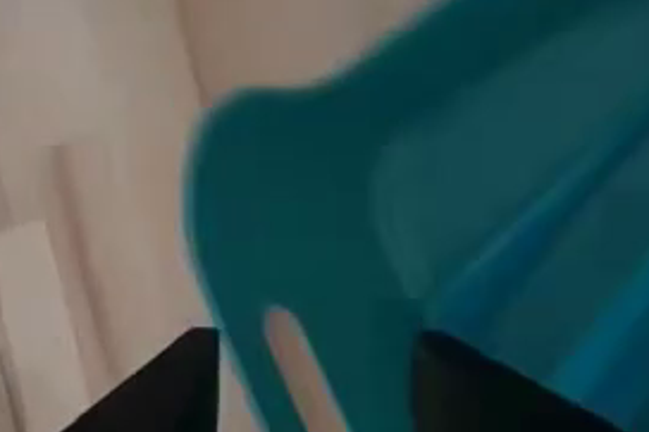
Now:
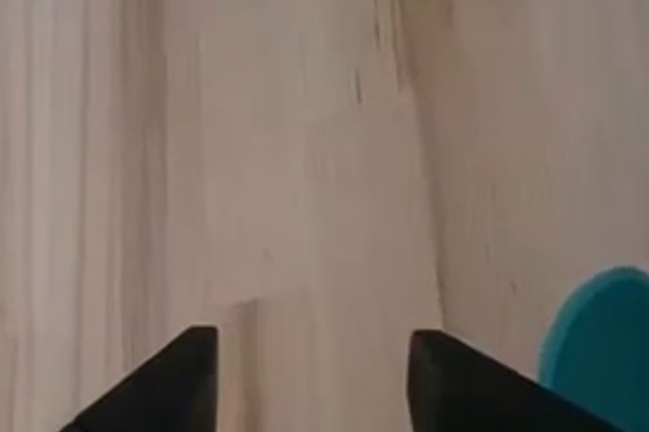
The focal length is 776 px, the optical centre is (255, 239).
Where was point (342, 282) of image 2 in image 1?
[127, 117]
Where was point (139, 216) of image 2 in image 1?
out of view
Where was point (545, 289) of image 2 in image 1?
hidden
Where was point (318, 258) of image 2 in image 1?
[105, 97]
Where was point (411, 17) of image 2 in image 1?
out of view
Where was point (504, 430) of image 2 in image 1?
on the gripper
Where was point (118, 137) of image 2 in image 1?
out of view
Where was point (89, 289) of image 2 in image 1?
out of view
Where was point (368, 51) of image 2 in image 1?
out of view
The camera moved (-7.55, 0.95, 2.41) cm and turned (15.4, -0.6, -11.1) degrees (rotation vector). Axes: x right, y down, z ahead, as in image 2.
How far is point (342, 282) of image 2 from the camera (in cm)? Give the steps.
Match in image 1: (127, 117)
Lens distortion: small
Corrected for the turn = (127, 117) rotated by (-15.4, 0.6, 11.1) degrees = (142, 304)
Parallax in x = 142 - 342 = -200 px
Pixels from centre = 142 - 255 = -113 px
Depth = (focal length * move right - pixels from centre * move ahead) / parallax = (776 * (-7.55) - (-113) * 2.41) / (-200) = (-5858.8 - (-272.33)) / (-200) = -5586.47 / (-200) = 27.9 cm
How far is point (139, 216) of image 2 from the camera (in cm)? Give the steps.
Match in image 1: out of view, so can't triangulate
Depth ~ 34.0 cm
